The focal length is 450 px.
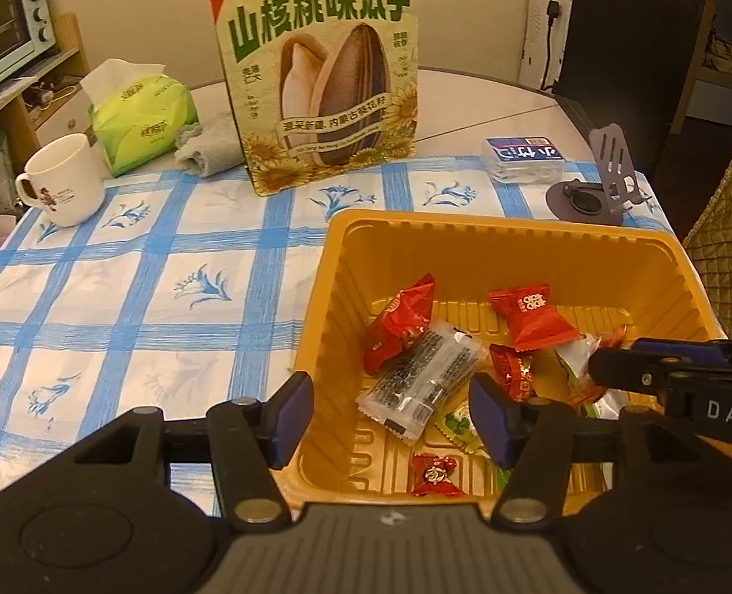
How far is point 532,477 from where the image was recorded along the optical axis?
68 mm

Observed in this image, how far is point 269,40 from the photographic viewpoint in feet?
1.105

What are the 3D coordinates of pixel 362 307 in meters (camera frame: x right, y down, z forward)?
(-0.002, 0.008, 0.328)

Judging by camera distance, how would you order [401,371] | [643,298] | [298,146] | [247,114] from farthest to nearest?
[298,146] → [247,114] → [643,298] → [401,371]

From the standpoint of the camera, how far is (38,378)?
307mm

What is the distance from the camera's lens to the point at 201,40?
989 millimetres

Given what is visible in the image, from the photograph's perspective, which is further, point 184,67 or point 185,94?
point 184,67

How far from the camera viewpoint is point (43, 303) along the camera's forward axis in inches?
14.31

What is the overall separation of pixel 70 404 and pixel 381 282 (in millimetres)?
268

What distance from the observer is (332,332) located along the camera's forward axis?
0.268 meters

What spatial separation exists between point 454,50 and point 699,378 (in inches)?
42.55

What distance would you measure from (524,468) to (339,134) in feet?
1.368

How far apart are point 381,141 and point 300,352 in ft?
0.988

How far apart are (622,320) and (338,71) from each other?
337mm

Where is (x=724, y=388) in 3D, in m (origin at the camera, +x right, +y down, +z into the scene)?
(0.117, 0.033, 0.112)

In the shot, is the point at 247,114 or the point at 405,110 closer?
the point at 247,114

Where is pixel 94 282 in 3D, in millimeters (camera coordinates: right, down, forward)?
(-261, -10, 378)

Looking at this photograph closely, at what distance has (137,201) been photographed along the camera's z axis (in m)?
0.465

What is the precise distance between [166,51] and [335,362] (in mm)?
1147

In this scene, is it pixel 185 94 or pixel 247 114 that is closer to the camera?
pixel 247 114

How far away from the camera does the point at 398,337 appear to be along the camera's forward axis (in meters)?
0.284

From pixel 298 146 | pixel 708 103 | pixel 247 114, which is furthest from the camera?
pixel 708 103

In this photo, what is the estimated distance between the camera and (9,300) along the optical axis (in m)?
0.368
